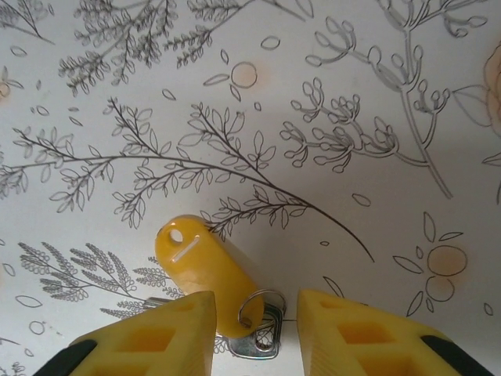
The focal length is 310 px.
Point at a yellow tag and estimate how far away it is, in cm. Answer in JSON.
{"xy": [192, 256], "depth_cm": 11.1}
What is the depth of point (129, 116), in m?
0.11
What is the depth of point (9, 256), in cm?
12.2
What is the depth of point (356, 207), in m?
0.10
